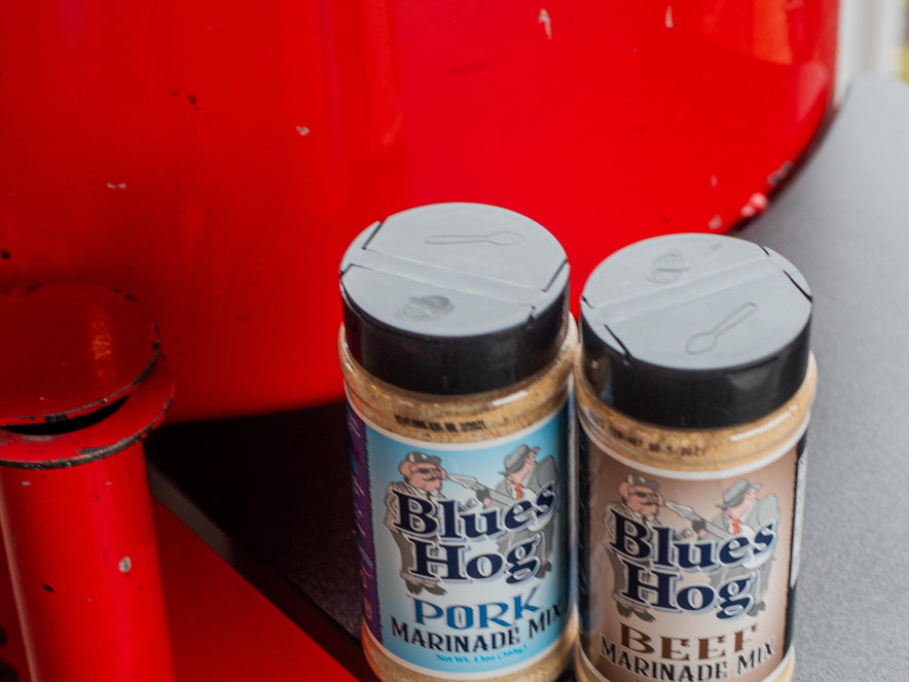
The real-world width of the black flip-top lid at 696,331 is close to 6 centimeters.
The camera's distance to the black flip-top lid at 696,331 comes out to 68 centimeters.
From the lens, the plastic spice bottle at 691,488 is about 68 centimeters away.
